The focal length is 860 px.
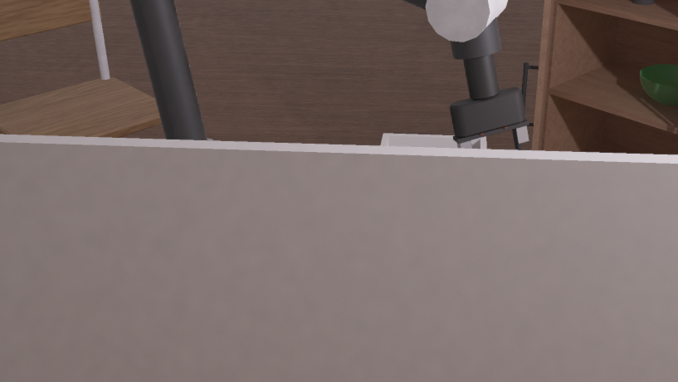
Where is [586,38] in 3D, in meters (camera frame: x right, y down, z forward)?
(0.704, -0.434, 2.429)

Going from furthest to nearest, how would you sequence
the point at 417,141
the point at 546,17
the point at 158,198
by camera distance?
the point at 546,17 → the point at 417,141 → the point at 158,198

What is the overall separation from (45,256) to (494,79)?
0.60 metres

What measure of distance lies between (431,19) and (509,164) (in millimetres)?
316

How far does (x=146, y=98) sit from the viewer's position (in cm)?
259.7

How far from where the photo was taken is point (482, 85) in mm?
1128

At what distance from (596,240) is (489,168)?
13.8 centimetres

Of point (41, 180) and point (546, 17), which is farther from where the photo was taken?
point (546, 17)

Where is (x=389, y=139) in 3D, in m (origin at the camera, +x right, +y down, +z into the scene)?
(0.099, -0.100, 1.672)

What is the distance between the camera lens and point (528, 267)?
905mm

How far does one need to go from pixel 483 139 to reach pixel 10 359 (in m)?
0.95

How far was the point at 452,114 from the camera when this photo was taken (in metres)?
1.15

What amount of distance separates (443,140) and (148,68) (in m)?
0.60

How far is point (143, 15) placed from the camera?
4.235ft

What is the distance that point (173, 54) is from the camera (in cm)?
131.9

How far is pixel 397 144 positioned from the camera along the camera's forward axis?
65.91 inches

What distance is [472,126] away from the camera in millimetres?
1146

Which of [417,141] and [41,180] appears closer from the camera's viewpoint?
[41,180]

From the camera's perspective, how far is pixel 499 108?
3.758 feet

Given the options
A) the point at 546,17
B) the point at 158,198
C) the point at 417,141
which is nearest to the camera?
the point at 158,198

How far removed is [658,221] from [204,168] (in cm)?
46.8

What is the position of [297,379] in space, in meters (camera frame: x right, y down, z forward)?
(-0.049, 0.224, 1.017)
